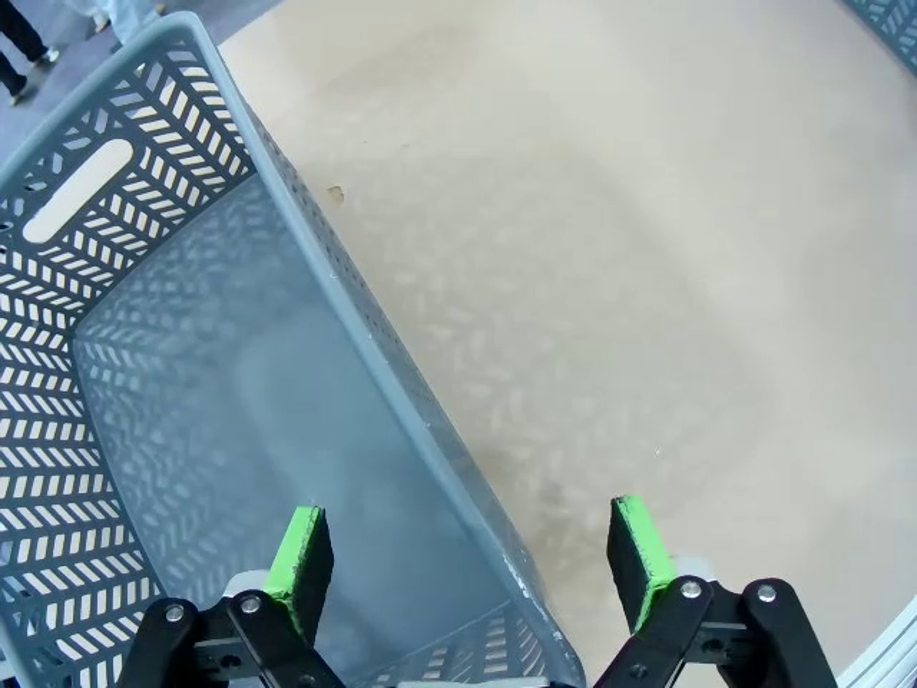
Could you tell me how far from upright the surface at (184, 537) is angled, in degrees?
90
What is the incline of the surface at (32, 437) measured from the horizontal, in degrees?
88
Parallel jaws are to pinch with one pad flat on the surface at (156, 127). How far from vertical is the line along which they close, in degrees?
87
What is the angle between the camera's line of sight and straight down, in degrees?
12
